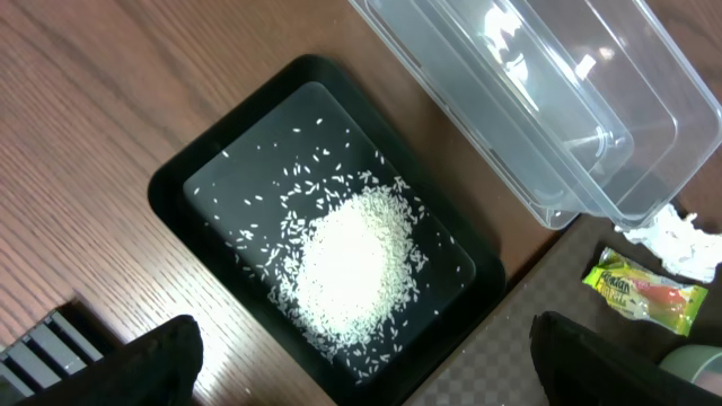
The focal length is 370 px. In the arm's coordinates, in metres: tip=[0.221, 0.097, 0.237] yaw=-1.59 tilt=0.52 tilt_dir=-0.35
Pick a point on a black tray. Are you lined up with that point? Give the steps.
Black tray: at (227, 169)
Going straight down, the gripper lands at: (314, 248)
Gap right in the image: about -0.077 m
Gap up in the image: about 0.070 m
Image right, in the arm's axes = (cos(yaw), sin(yaw)) = (cos(-1.59), sin(-1.59)) = (-0.019, -1.000)
Image up, in the arm's axes = (-sin(yaw), cos(yaw)) = (1.000, -0.019)
Move = gap right * image right + gap up * image up = -0.077 * (-0.019, -1.000) + 0.070 * (1.000, -0.019) = (0.071, 0.076) m
Goal = tip + move = (0.221, 0.097) + (0.071, 0.076) = (0.292, 0.173) m
Distance to move = sqrt(0.071^2 + 0.076^2) = 0.104 m
Lined up (within 0.02 m)? 0.104 >= 0.02, so no
